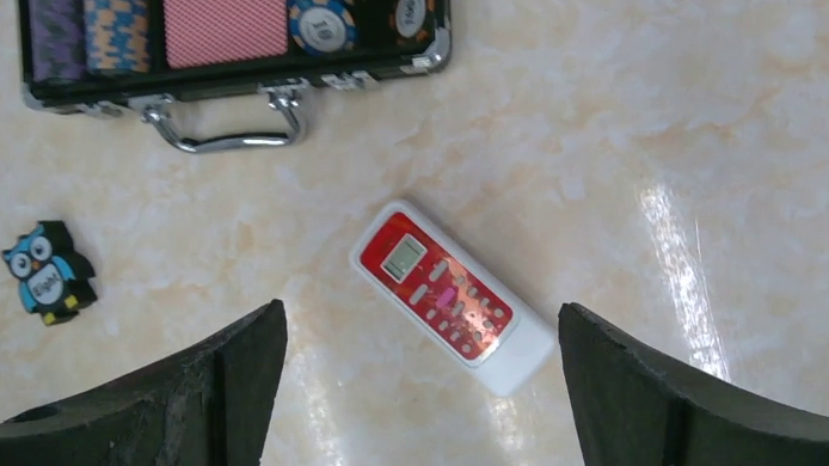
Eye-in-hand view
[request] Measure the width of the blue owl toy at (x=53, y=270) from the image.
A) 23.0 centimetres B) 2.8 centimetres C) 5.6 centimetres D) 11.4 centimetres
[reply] C
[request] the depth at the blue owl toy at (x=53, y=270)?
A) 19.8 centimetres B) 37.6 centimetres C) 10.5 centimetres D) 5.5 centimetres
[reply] B
